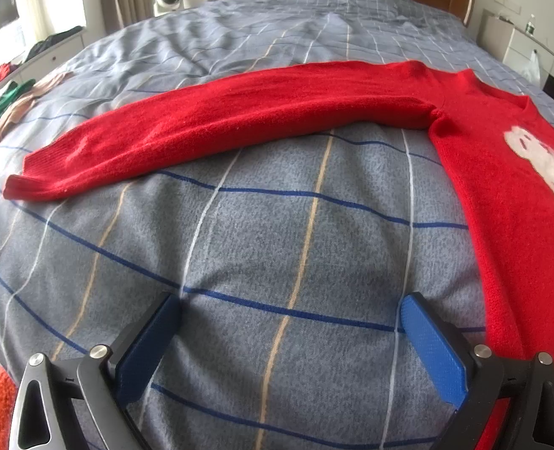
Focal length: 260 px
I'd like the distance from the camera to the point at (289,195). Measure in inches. 5.1 in
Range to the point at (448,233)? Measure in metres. 0.109 m
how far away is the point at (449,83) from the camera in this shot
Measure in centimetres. 25.1 cm
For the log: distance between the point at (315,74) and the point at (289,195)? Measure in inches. 6.2 in
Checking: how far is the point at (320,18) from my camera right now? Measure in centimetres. 53.5 cm
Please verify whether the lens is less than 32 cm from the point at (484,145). yes
